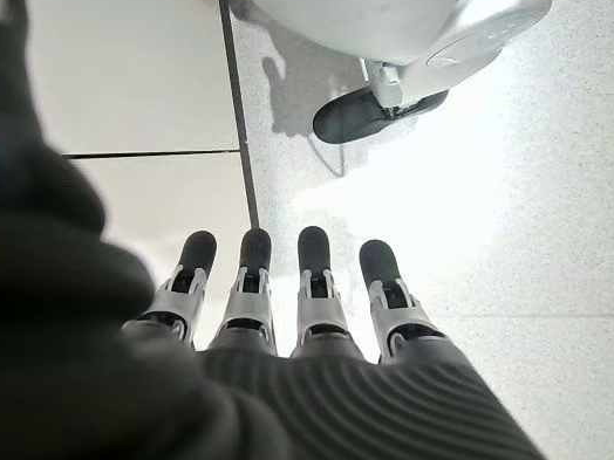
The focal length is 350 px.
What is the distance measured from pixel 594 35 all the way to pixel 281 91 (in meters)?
0.399

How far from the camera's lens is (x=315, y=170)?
0.588 meters

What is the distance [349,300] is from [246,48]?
450 mm

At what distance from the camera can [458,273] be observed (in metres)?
0.576

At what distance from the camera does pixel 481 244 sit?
22.06 inches

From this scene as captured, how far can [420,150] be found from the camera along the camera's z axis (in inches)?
21.78

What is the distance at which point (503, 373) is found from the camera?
23.32 inches

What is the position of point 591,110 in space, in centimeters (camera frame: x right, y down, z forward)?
(35.4, -14.9, 49.9)

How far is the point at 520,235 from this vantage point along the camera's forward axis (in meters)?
0.547

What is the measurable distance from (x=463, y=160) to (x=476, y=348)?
295 millimetres

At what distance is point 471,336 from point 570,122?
328 mm

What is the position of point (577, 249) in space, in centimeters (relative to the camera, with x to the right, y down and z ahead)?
(36.5, 2.9, 53.4)

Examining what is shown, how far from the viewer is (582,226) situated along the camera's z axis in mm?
527

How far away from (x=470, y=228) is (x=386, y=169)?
15.1 cm

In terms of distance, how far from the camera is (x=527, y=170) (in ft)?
1.734

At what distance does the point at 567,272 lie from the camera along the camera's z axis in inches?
21.33

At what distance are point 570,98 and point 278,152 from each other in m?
0.391

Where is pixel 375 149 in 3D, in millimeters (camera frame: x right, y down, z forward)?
(103, -123, 565)
